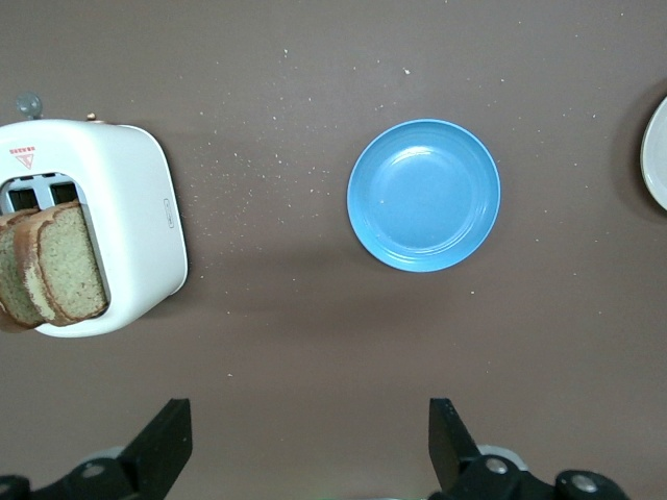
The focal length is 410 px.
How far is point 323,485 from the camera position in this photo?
65.7 cm

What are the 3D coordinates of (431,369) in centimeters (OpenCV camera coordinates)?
(14.3, 17.3, 60.6)

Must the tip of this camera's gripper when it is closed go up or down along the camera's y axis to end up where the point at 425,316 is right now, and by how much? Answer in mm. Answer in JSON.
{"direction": "down", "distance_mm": 27}

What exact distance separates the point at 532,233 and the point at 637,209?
0.145 m

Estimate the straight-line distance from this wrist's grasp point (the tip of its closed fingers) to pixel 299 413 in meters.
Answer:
0.499

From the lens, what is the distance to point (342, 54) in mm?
507

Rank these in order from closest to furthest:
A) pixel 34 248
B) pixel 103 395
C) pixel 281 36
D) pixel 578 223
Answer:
pixel 34 248 → pixel 281 36 → pixel 578 223 → pixel 103 395

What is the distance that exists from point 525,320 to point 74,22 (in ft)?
2.367

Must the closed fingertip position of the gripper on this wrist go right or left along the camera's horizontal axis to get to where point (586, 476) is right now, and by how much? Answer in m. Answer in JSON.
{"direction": "right", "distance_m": 0.070}

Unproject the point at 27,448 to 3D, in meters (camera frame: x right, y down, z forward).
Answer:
(-0.498, 0.313, 0.646)

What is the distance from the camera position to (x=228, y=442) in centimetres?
64.0

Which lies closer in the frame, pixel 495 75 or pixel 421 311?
pixel 495 75

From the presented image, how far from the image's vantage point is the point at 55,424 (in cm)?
63.5

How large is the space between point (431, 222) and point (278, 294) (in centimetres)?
23.7

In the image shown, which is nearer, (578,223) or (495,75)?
(495,75)

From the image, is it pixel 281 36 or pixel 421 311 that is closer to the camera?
pixel 281 36

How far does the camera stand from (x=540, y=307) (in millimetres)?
582

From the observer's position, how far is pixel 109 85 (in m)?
0.517

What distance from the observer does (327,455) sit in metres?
0.643

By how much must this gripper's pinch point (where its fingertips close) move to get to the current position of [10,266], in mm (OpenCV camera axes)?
(-279, -52, 191)

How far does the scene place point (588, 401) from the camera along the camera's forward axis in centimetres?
61.5

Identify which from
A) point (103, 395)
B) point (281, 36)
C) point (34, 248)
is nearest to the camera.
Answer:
point (34, 248)

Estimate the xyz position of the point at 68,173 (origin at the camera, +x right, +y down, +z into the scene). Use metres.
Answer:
(-0.258, -0.078, 0.384)

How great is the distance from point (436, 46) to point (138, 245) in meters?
0.427

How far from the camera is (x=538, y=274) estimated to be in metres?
0.570

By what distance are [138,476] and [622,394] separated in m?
0.718

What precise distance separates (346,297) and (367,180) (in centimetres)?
16.8
